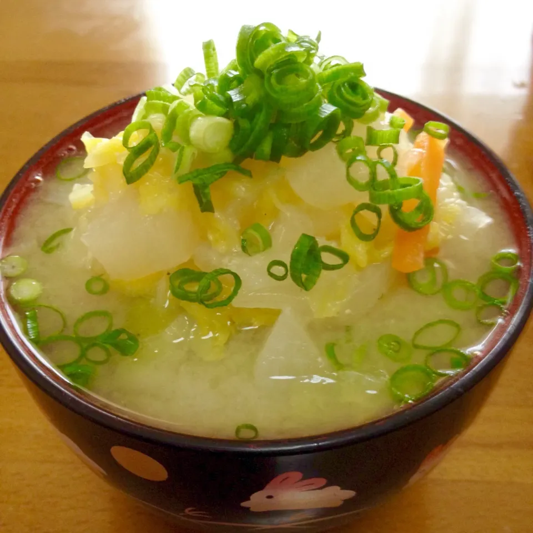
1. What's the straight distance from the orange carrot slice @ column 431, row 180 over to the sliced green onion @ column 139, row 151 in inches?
2.6 inches
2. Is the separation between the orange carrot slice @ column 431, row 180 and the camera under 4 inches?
Nope
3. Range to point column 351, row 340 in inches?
7.8 inches
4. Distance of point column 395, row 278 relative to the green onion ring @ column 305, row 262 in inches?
1.0 inches
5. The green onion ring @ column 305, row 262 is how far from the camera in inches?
7.6 inches
